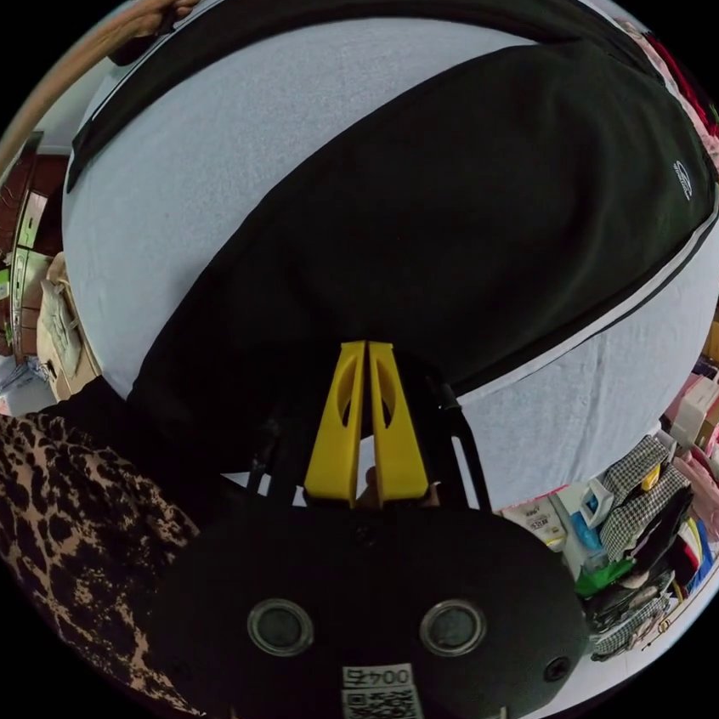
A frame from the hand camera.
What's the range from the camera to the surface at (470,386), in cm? 16.1
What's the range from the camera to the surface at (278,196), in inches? 5.2
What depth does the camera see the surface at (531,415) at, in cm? 18.0
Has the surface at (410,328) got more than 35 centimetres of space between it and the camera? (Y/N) N
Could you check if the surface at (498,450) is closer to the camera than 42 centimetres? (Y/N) Y
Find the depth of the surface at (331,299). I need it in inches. 6.1
